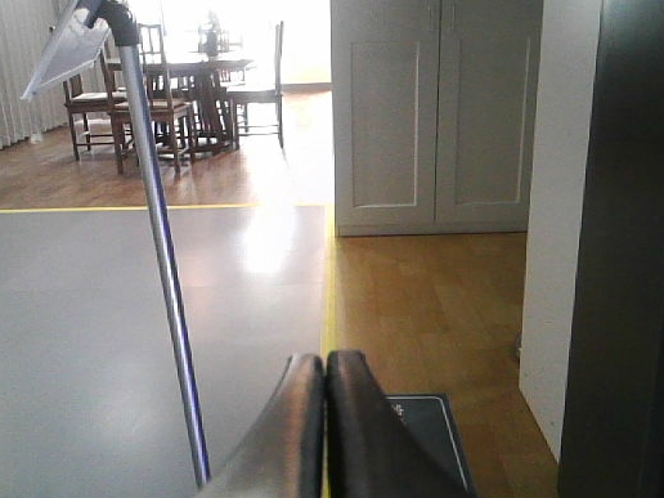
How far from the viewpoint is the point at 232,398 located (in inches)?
73.36

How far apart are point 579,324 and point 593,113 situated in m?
0.40

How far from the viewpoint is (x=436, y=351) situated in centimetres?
204.8

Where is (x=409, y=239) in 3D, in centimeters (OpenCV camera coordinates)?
(36.9, -4.2, 301.4)

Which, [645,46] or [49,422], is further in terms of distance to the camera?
[49,422]

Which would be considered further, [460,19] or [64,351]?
[460,19]

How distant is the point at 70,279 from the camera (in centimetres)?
276.0

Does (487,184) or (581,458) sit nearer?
(581,458)

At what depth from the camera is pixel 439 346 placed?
208.3 centimetres

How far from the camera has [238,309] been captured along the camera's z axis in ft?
7.86

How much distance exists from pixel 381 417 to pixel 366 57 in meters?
2.87

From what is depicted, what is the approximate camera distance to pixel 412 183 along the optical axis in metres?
3.03

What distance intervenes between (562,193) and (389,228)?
1693mm

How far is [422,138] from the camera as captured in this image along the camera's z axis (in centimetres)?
295.4

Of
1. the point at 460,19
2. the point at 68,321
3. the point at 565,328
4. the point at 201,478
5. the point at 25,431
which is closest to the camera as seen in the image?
the point at 201,478

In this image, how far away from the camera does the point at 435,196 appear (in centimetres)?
305.1

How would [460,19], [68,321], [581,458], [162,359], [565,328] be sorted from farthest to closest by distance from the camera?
[460,19] > [68,321] > [162,359] > [565,328] > [581,458]

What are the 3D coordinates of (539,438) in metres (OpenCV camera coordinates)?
(0.522, 0.475, 1.637)

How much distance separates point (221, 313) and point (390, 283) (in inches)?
26.61

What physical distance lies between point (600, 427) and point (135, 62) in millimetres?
989

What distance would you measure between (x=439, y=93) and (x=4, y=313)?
204.5cm

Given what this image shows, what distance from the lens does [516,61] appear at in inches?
111.29

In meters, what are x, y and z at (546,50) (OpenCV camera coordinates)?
(0.507, -0.470, 1.500)
